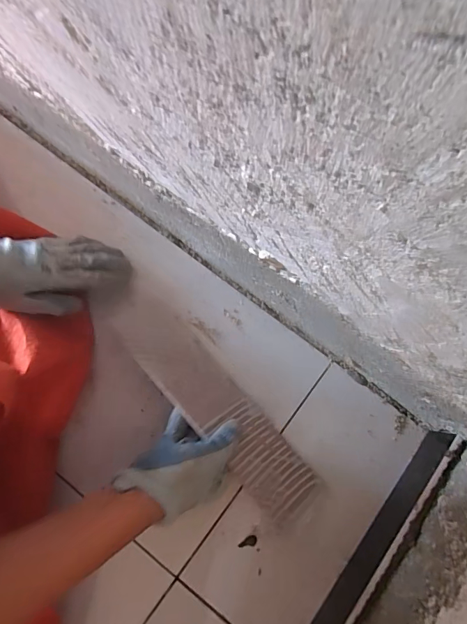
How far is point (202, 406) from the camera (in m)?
0.487
